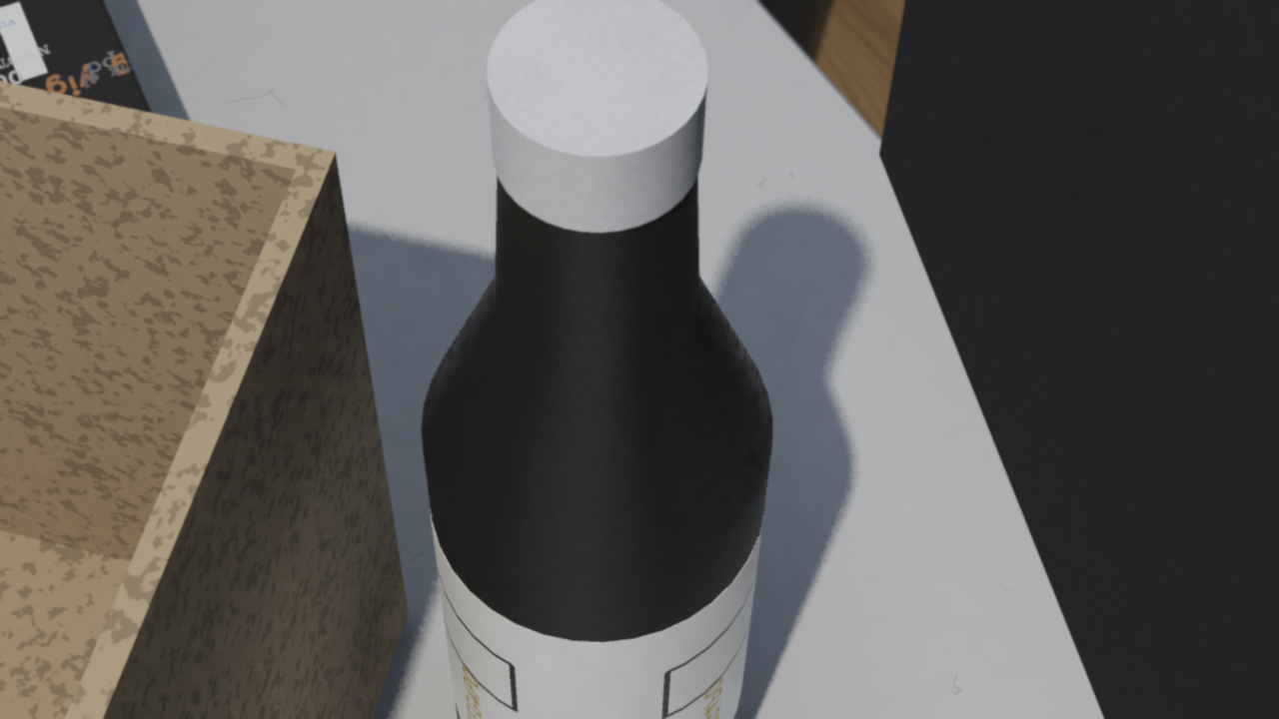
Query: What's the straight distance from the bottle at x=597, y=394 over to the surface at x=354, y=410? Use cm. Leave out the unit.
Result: 9.3
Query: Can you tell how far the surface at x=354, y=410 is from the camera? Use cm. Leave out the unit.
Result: 42.2
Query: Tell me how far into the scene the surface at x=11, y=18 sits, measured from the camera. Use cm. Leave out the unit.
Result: 56.4
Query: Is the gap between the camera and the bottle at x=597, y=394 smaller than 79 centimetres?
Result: yep
